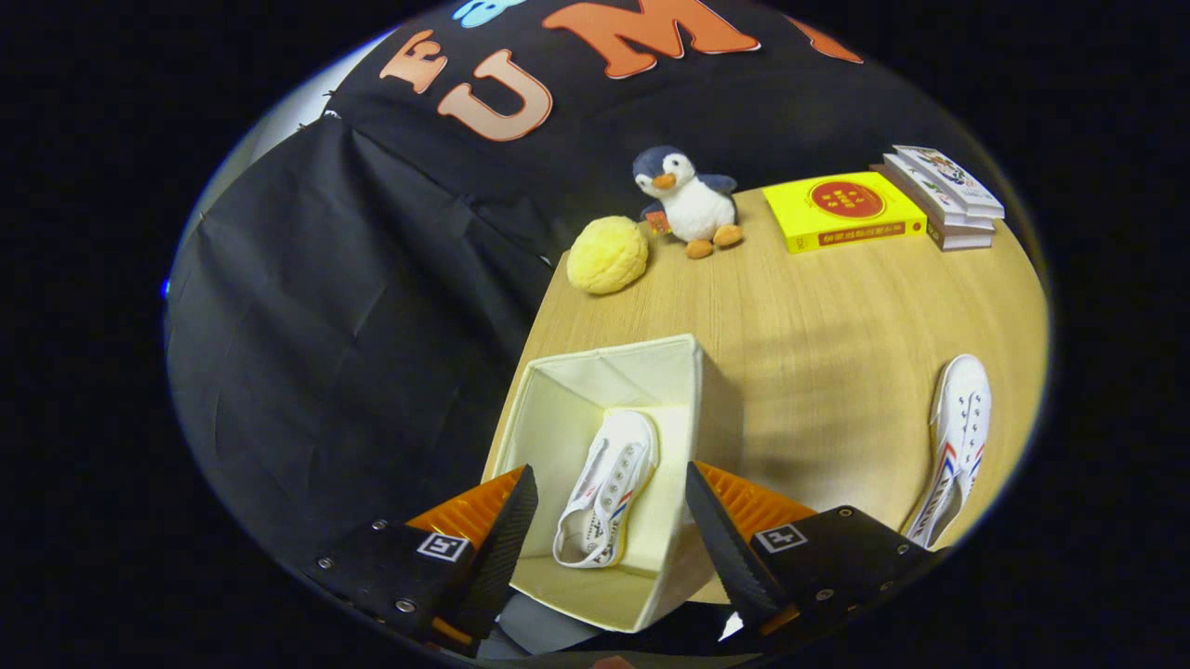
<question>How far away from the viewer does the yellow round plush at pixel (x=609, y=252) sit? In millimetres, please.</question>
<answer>479 millimetres</answer>
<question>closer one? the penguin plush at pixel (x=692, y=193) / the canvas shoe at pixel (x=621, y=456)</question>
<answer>the canvas shoe</answer>
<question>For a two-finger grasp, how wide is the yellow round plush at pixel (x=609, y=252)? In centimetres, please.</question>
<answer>13.5 centimetres</answer>
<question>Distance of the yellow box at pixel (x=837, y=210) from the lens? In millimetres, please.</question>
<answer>316 millimetres</answer>
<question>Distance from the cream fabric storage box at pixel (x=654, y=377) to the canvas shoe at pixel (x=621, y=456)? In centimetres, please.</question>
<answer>11.1 centimetres</answer>
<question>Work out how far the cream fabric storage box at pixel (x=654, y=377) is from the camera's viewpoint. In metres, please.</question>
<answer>0.275 metres</answer>
